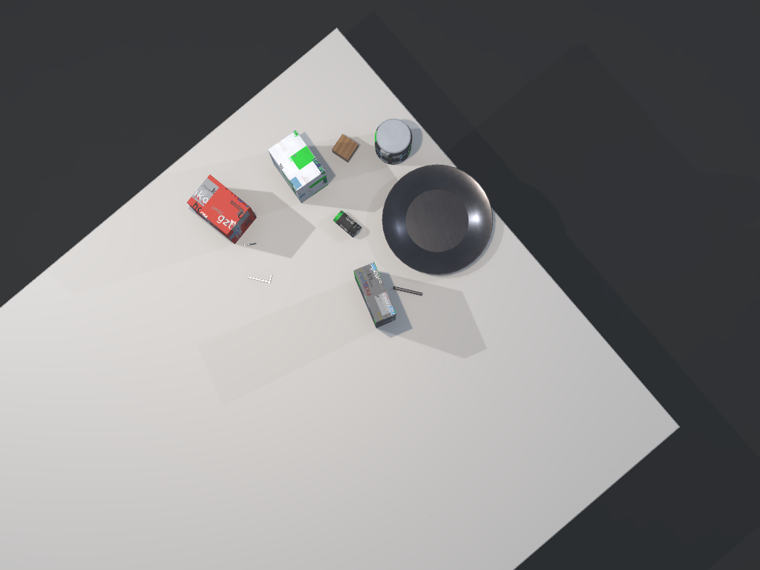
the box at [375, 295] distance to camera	2.9 meters
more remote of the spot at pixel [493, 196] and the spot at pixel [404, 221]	The spot at pixel [493, 196]
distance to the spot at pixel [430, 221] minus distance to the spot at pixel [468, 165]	-0.8 meters
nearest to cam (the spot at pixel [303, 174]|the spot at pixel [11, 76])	The spot at pixel [303, 174]
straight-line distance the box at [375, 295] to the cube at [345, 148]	0.3 meters
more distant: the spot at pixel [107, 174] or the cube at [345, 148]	The spot at pixel [107, 174]
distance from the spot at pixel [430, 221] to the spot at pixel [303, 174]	0.3 meters
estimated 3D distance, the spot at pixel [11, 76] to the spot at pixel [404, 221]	1.3 meters
